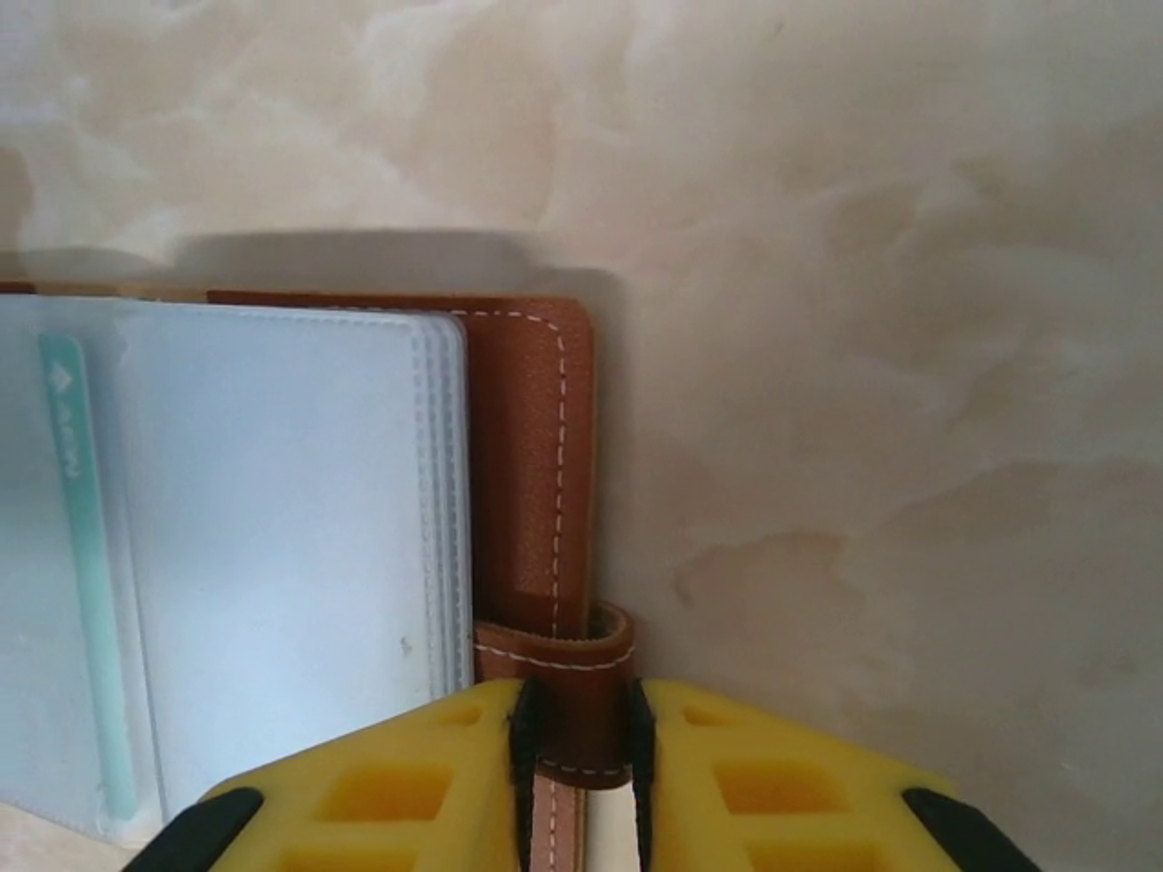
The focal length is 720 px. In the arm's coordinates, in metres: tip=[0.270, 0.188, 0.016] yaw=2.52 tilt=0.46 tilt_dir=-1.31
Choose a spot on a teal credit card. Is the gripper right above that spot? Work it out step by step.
Teal credit card: pixel (62, 355)
Where the gripper would land: (586, 713)
Error right in the picture ≈ -0.081 m
Error up in the picture ≈ 0.046 m
Picture right, in the arm's axes = (cos(yaw), sin(yaw)) = (cos(2.52), sin(2.52)) = (-0.813, 0.582)
Picture up, in the arm's axes = (-sin(yaw), cos(yaw)) = (-0.582, -0.813)
Move = error right × picture right + error up × picture up = -0.081 × (-0.813, 0.582) + 0.046 × (-0.582, -0.813) = (0.039, -0.085) m
New position = tip + move = (0.270, 0.188) + (0.039, -0.085) = (0.309, 0.103) m
Distance to move = √(0.039² + (-0.085)²) = 0.094 m
Lined up (within 0.02 m)? 0.094 ≥ 0.02, so no
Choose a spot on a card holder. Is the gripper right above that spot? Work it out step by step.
Card holder: pixel (231, 598)
Where the gripper would land: (586, 713)
Error right in the picture ≈ -0.052 m
Error up in the picture ≈ 0.011 m
Picture right, in the arm's axes = (cos(yaw), sin(yaw)) = (cos(2.52), sin(2.52)) = (-0.813, 0.582)
Picture up, in the arm's axes = (-sin(yaw), cos(yaw)) = (-0.582, -0.813)
Move = error right × picture right + error up × picture up = -0.052 × (-0.813, 0.582) + 0.011 × (-0.582, -0.813) = (0.036, -0.039) m
New position = tip + move = (0.270, 0.188) + (0.036, -0.039) = (0.306, 0.149) m
Distance to move = √(0.036² + (-0.039)²) = 0.053 m
Lined up (within 0.02 m)? 0.053 ≥ 0.02, so no
